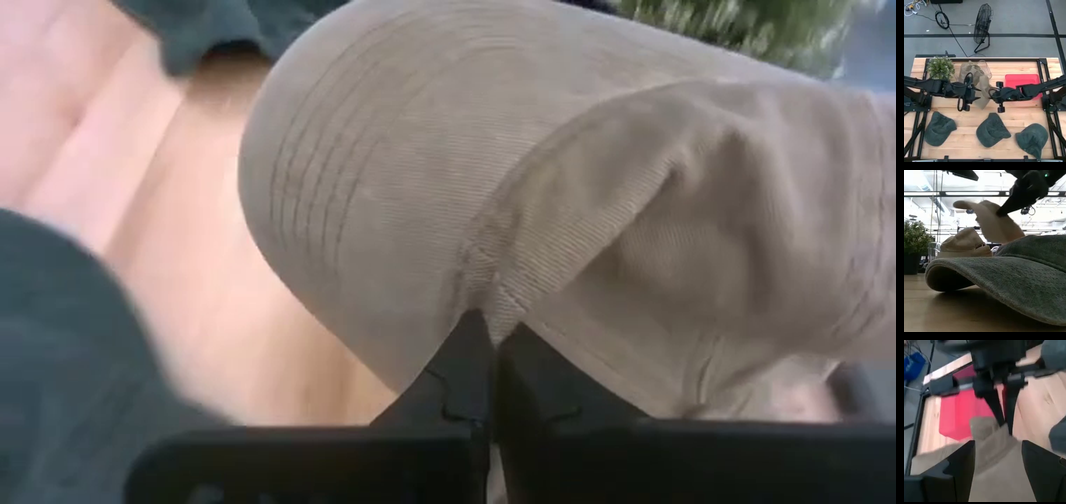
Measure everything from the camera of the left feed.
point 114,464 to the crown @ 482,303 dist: 0.167 meters.
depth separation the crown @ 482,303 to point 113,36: 0.200 meters.
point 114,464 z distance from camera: 0.173 meters.
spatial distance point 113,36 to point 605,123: 0.350 meters.
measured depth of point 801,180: 0.102 meters.
